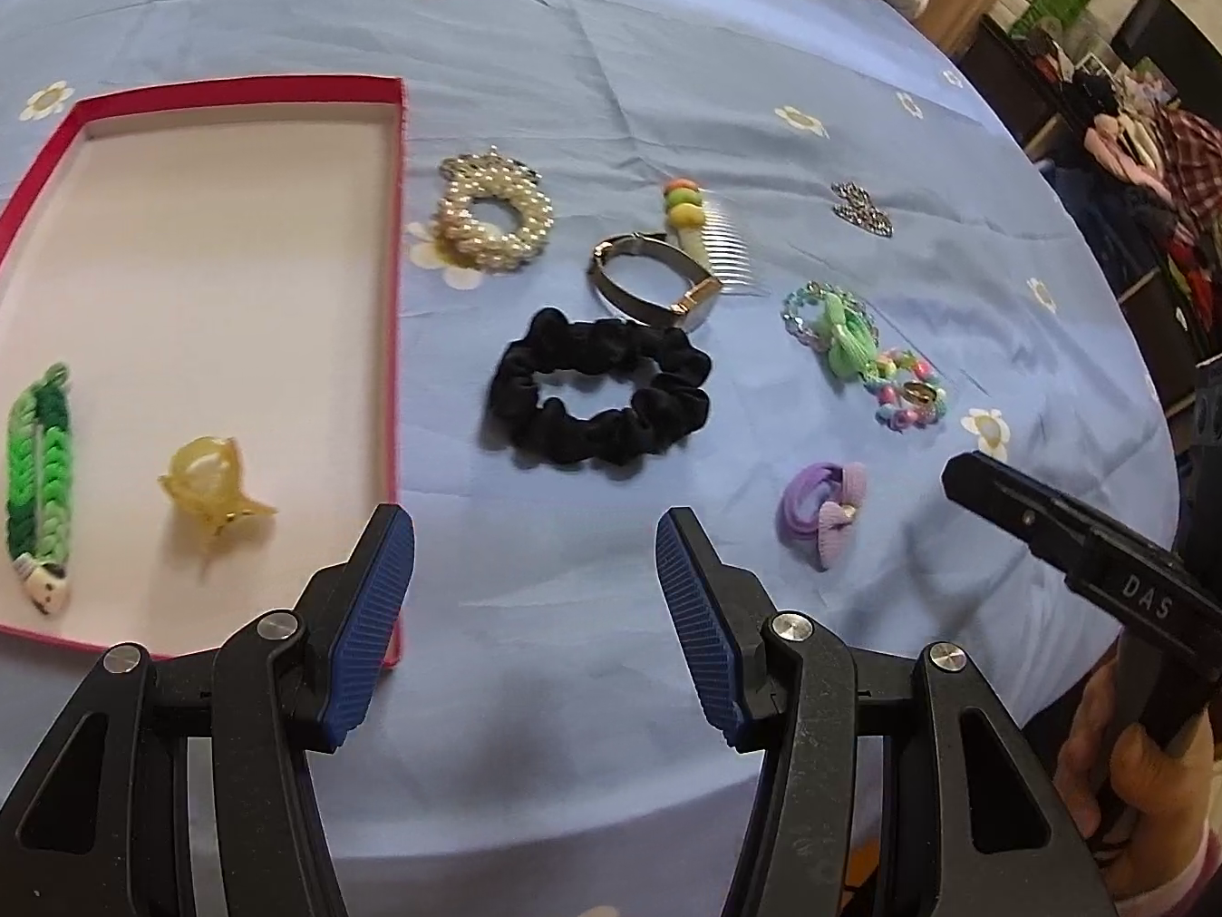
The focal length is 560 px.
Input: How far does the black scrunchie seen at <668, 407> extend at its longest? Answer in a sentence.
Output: The actual length of the black scrunchie seen at <668, 407> is close to 8.6 cm.
